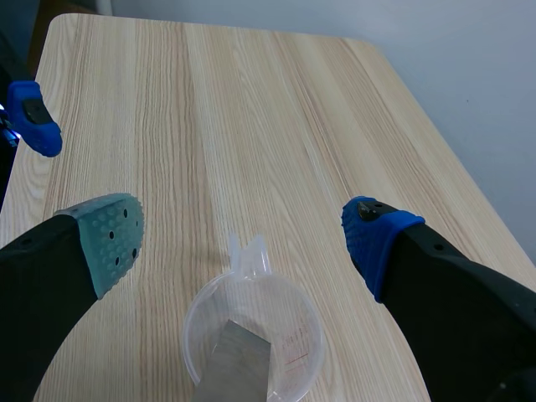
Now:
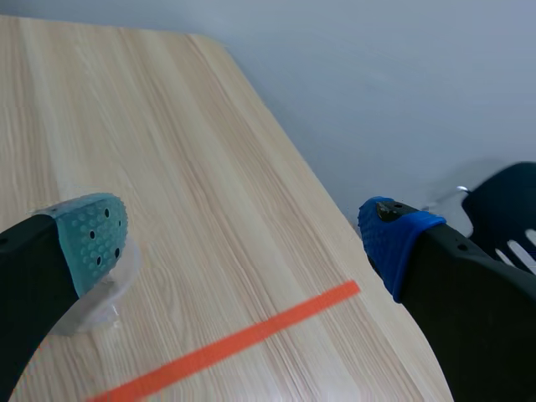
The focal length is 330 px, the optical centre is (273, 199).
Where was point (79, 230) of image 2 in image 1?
on the gripper
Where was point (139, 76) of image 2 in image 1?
[294, 84]
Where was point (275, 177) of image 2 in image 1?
[453, 221]
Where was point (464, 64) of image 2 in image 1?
out of view
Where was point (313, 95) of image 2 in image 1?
[482, 112]
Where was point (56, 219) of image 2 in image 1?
on the gripper
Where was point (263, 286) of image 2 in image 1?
hidden
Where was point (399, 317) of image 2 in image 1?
out of view
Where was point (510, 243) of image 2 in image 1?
out of view
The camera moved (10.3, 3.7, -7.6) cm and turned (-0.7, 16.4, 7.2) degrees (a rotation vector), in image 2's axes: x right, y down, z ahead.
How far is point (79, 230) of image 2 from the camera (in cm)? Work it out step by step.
Match in image 1: it moves with the camera, so can't triangulate
Estimated depth ≈ 9.2 cm
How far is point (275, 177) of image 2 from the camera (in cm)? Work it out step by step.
Match in image 1: (453, 221)
Lens distortion: small
Without the rotation = (453, 221) rotated by (0.7, -16.4, -7.2) degrees = (345, 200)
Shift in x = 345 − 275 = 70 px
Pixels from centre = 345 − 273 = 72 px
Depth = (focal length × move right − pixels from centre × move ahead) / shift = (330 × 10.3 − 72 × (-7.6)) / 70 = (3399 − (-547.2)) / 70 = 3946.2 / 70 = 56.4 cm
